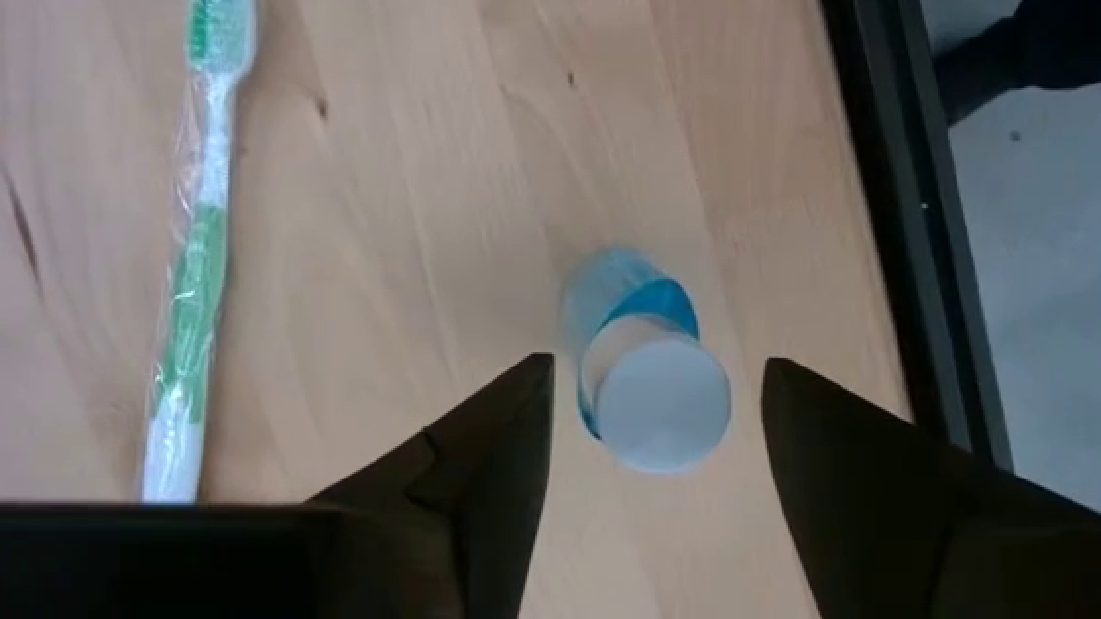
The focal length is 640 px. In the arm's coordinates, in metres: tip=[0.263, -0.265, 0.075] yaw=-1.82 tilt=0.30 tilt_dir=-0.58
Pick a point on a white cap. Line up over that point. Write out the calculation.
White cap: at (641, 380)
Where the gripper would land: (656, 382)
Gap right in the picture ≈ -0.005 m
Gap up in the picture ≈ 0.003 m
Picture right, in the arm's axes = (cos(yaw), sin(yaw)) = (cos(-1.82), sin(-1.82)) = (-0.247, -0.969)
Picture up, in the arm's axes = (-sin(yaw), cos(yaw)) = (0.969, -0.247)
Move = gap right × picture right + gap up × picture up = -0.005 × (-0.247, -0.969) + 0.003 × (0.969, -0.247) = (0.004, 0.004) m
Goal = tip + move = (0.263, -0.265) + (0.004, 0.004) = (0.267, -0.261) m
Distance to move = √(0.004² + 0.004²) = 0.006 m
Lined up already (within 0.02 m)? 0.006 < 0.02, so yes
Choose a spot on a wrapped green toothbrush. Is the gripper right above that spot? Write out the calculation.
Wrapped green toothbrush: at (195, 236)
Where the gripper would land: (656, 382)
Gap right in the picture ≈ -0.114 m
Gap up in the picture ≈ 0.025 m
Picture right, in the arm's axes = (cos(yaw), sin(yaw)) = (cos(-1.82), sin(-1.82)) = (-0.247, -0.969)
Picture up, in the arm's axes = (-sin(yaw), cos(yaw)) = (0.969, -0.247)
Move = gap right × picture right + gap up × picture up = -0.114 × (-0.247, -0.969) + 0.025 × (0.969, -0.247) = (0.052, 0.104) m
Goal = tip + move = (0.263, -0.265) + (0.052, 0.104) = (0.315, -0.161) m
Distance to move = √(0.052² + 0.104²) = 0.116 m
Lined up (within 0.02 m)? 0.116 ≥ 0.02, so no
